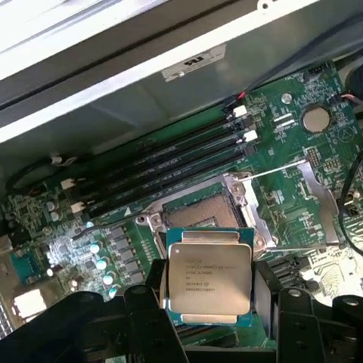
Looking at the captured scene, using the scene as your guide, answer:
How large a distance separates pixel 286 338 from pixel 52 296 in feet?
0.760

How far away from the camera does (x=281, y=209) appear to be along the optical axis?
243mm

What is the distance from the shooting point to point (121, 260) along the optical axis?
0.258m

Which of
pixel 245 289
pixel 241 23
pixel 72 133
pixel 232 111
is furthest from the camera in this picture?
pixel 232 111

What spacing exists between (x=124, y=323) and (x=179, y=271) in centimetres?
4.7

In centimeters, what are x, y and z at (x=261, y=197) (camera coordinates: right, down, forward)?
(6.6, 1.3, 24.5)

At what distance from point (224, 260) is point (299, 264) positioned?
11.7 centimetres

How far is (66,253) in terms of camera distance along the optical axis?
0.867 ft

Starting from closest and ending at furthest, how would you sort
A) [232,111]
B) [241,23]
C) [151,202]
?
[241,23] → [232,111] → [151,202]

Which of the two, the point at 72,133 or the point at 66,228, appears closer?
the point at 72,133

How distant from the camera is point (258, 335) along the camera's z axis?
0.821 feet

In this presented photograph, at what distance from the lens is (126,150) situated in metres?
0.255

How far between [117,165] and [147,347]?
19.6 cm

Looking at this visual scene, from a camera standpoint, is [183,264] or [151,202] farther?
[151,202]

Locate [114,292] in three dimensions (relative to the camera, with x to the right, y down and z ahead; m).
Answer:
(-0.057, 0.095, 0.254)

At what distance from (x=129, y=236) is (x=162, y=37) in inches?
7.54

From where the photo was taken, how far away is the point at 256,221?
0.235 meters

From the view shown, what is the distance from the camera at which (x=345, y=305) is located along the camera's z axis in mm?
95

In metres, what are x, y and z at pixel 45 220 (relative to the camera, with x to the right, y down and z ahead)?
(-0.121, 0.035, 0.265)

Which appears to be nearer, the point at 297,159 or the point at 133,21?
the point at 133,21

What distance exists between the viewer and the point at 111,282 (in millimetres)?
254

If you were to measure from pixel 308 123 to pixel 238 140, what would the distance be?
57 mm

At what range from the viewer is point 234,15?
0.301 ft
